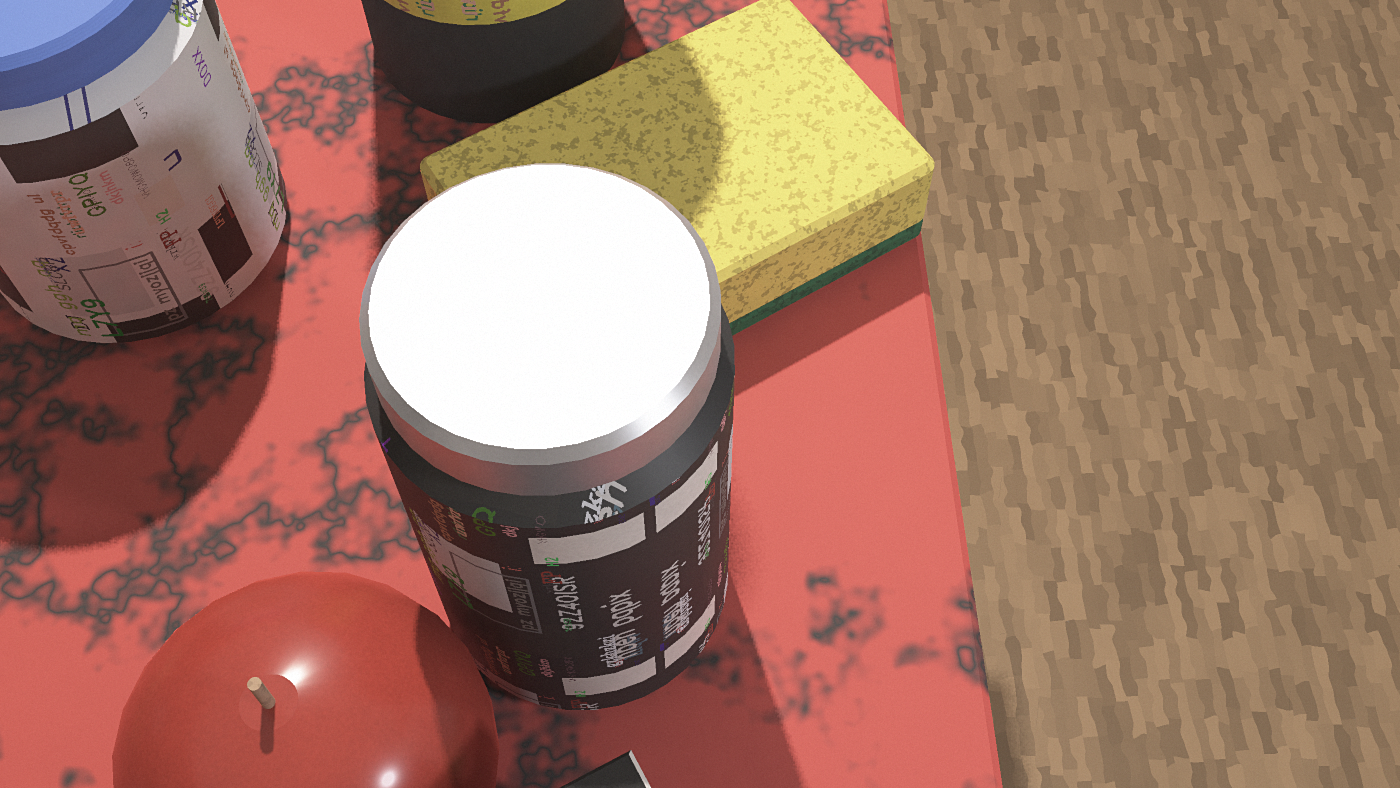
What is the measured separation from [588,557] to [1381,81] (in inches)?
58.23

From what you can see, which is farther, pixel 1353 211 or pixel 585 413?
pixel 1353 211

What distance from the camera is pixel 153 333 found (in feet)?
1.276

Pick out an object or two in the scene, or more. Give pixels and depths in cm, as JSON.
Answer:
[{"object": "jar", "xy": [559, 425], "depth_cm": 24.4}]

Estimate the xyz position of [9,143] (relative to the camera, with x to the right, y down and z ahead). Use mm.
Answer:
(-148, -54, 321)

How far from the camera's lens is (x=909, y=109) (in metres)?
1.502

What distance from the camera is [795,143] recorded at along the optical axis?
391mm

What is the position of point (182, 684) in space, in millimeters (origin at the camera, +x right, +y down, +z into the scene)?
(-97, 54, 281)

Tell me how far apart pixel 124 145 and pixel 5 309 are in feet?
0.311

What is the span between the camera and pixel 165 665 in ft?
0.940

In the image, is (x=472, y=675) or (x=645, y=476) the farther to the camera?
(x=472, y=675)

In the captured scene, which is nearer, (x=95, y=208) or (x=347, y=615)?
(x=347, y=615)

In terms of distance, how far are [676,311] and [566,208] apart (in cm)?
2.9

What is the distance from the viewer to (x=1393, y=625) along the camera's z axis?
1.225 meters

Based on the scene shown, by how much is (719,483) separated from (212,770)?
0.106 meters

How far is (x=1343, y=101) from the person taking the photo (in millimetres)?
1506

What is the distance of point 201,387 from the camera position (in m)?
0.390

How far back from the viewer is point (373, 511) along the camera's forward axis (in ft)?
1.220
